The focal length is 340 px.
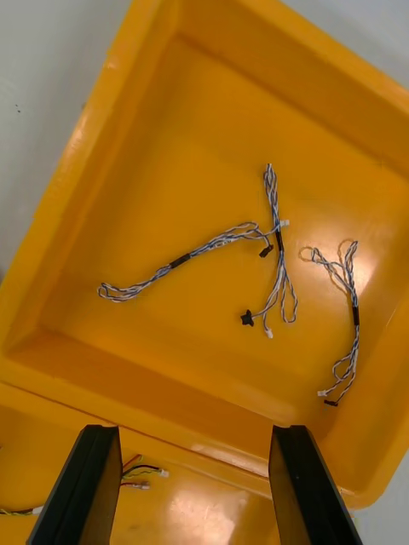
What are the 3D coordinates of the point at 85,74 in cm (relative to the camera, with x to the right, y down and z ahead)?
(-8.9, -15.8, 26.6)

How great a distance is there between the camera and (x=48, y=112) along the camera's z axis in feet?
0.874

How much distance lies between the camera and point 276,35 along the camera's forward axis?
0.740ft

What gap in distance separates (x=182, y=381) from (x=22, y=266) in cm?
17.2

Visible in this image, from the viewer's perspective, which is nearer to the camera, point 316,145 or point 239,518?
point 316,145

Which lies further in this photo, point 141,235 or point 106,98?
point 141,235

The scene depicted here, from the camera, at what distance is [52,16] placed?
0.257 metres

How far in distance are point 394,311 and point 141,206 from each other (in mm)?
265

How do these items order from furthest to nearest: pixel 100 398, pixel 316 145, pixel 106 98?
pixel 316 145
pixel 100 398
pixel 106 98

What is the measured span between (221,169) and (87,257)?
136mm

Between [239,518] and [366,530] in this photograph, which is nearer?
[239,518]

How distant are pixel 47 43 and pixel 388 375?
405 millimetres

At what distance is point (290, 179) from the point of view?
0.297 meters

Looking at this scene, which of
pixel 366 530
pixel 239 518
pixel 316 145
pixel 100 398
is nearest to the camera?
pixel 100 398

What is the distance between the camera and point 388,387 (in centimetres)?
30.5

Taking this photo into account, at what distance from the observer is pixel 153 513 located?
1.069ft

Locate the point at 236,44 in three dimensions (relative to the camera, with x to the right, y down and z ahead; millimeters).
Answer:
(30, -172, 252)

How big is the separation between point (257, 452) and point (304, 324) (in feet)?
0.395

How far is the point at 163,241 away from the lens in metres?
0.289

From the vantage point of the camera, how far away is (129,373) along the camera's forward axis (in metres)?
0.286

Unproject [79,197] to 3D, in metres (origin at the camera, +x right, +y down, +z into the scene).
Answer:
(-0.085, -0.054, 0.244)

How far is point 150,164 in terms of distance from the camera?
11.00 inches

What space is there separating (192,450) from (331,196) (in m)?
0.245
